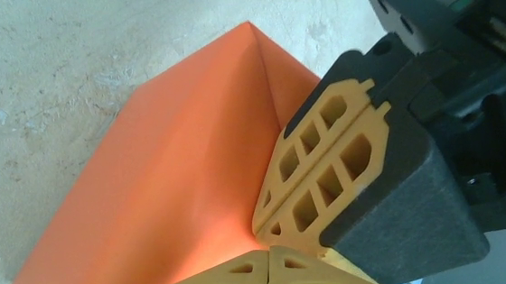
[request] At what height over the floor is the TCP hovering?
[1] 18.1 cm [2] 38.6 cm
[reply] 1
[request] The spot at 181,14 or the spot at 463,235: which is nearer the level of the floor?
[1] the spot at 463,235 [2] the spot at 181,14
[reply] 2
